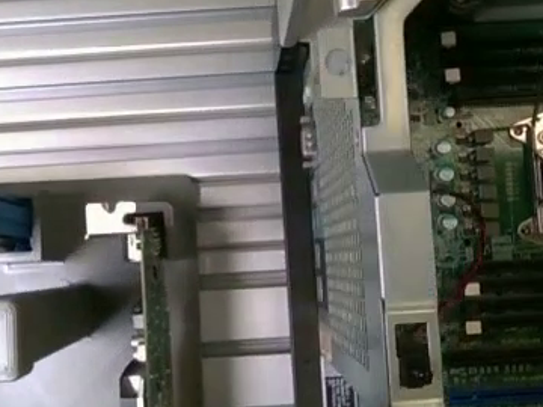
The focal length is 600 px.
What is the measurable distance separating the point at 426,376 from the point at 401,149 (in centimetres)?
7.3

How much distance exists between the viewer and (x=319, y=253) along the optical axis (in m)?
0.320

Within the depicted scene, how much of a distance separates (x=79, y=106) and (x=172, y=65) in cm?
6.2

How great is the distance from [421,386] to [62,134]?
26.3 centimetres

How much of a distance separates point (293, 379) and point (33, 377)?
0.149 meters

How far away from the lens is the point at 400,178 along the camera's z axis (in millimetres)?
190

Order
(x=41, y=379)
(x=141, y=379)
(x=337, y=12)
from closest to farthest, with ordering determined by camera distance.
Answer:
(x=337, y=12), (x=141, y=379), (x=41, y=379)

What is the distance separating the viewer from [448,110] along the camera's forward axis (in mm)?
341

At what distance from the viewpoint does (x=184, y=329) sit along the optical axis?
13.45 inches

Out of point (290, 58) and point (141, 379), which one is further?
point (290, 58)

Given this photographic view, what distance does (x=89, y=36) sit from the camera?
36.1 cm

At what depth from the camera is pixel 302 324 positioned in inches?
13.11

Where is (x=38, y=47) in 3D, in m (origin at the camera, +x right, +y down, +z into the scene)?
(-0.143, -0.095, 0.359)

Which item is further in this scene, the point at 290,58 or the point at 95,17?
the point at 95,17

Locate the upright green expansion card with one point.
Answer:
(153, 367)

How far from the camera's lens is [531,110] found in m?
0.349

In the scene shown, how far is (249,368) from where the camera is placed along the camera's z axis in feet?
1.134

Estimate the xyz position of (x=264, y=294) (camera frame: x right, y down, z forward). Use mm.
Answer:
(-4, 54, 350)
